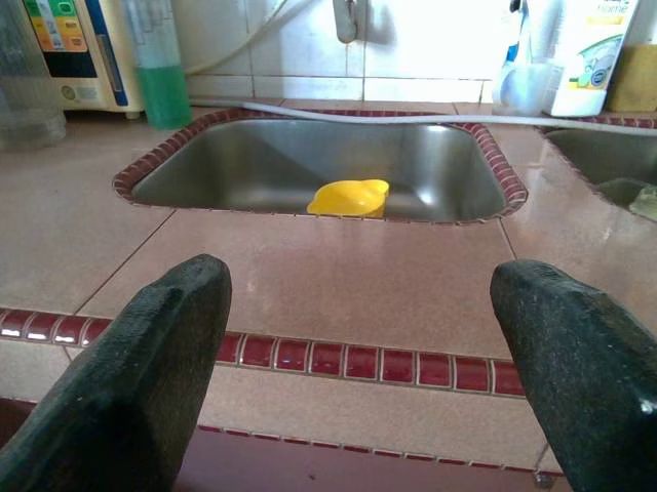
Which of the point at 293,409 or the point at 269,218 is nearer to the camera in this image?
the point at 293,409

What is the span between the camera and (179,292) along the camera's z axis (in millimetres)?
75

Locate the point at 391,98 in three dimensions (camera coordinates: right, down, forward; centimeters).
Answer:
(10.8, -24.1, 69.5)

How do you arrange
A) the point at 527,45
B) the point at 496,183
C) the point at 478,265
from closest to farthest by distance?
1. the point at 478,265
2. the point at 496,183
3. the point at 527,45

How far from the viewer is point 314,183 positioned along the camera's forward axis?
692 mm

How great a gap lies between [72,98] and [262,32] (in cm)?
30.0

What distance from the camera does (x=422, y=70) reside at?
667mm

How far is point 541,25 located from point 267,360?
646 millimetres

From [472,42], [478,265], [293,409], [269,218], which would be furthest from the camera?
[472,42]

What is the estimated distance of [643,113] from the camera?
61.2 cm

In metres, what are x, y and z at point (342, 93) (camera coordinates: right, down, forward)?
(0.026, -0.252, 0.702)

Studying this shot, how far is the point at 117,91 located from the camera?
56.3 centimetres

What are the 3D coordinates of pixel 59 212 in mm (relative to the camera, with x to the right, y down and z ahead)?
(-244, -26, 374)

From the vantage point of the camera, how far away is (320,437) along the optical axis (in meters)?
0.256

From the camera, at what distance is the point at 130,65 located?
54.2cm

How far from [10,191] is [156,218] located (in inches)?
7.17

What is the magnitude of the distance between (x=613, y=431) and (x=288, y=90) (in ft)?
2.353

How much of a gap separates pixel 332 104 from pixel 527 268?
0.640 m

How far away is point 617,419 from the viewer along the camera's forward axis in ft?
0.199

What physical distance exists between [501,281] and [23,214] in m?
0.422

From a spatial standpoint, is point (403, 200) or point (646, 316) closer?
point (646, 316)

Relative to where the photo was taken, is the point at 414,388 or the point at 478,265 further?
the point at 478,265

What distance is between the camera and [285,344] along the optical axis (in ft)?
0.784
